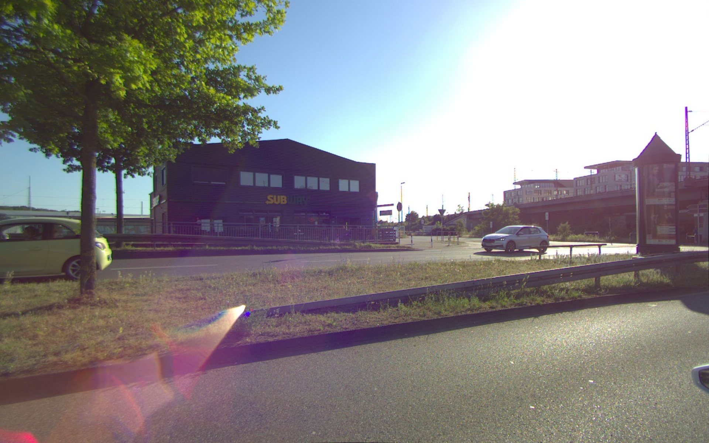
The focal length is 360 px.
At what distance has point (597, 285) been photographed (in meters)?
7.56

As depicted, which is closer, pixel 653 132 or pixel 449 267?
pixel 449 267

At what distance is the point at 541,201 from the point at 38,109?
81573 mm

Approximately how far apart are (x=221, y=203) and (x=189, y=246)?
1238 centimetres

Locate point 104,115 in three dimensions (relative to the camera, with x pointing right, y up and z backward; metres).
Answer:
(-5.16, 2.13, -7.43)

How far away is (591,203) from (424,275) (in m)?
64.6

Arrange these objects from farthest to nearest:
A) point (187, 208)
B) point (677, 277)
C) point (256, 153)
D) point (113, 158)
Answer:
1. point (256, 153)
2. point (187, 208)
3. point (113, 158)
4. point (677, 277)

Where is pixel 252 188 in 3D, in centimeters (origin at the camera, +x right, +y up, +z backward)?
(-818, 271, -2831)

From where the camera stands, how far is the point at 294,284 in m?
7.77

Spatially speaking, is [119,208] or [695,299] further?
[119,208]

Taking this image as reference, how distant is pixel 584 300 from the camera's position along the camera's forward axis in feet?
22.7

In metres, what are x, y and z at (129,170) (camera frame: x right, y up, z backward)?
(-9.12, 2.08, -14.58)

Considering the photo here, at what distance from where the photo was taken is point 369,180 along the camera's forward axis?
34.8m

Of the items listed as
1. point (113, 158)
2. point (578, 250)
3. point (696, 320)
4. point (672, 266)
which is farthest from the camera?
point (578, 250)

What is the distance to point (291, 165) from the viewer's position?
30.3m

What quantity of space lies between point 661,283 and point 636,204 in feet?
33.9

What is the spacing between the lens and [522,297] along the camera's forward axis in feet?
21.3

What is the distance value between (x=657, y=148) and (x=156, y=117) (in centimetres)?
1941

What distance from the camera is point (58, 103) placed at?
21.8ft

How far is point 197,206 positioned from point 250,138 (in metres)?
21.5

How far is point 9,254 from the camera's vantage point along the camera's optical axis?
786 centimetres

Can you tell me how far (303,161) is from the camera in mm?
30730

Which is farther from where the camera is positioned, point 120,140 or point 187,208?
point 187,208
